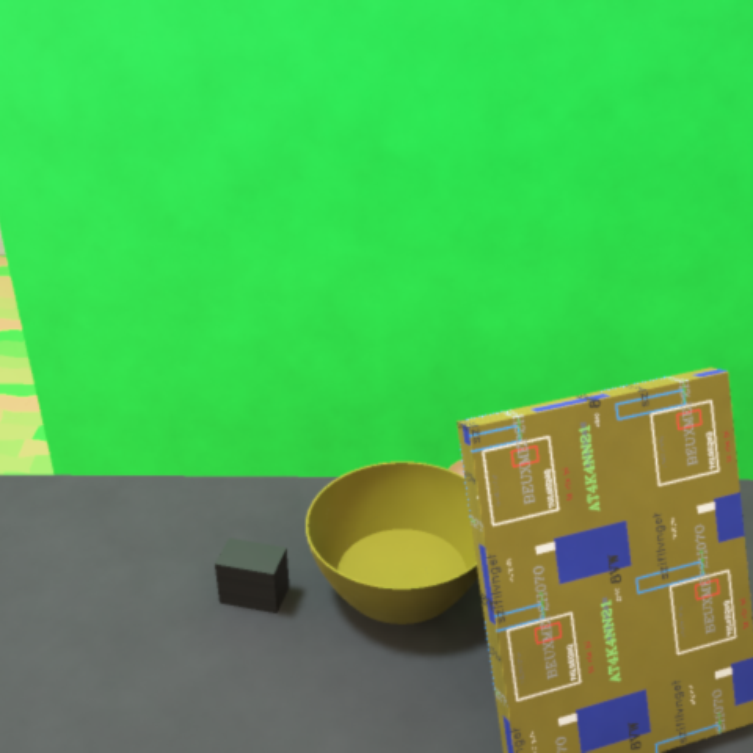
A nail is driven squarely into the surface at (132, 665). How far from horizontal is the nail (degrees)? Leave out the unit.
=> 90
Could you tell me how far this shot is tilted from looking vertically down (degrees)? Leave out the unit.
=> 56
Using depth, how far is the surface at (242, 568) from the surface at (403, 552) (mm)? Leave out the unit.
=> 111
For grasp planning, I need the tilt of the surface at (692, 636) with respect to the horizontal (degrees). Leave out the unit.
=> 65
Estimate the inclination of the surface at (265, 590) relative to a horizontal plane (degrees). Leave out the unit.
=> 90
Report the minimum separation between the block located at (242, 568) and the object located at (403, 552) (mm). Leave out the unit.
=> 16
